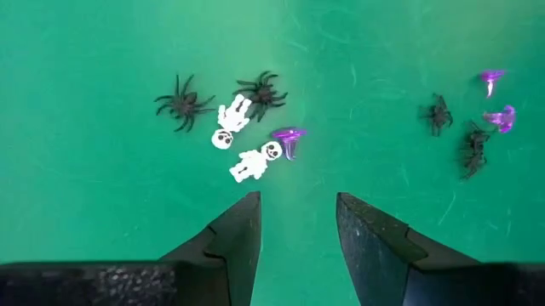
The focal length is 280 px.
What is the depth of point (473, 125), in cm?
24.0
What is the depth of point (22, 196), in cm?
14.8
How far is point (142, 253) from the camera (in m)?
0.168
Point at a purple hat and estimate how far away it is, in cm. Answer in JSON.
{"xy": [289, 138], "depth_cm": 18.7}
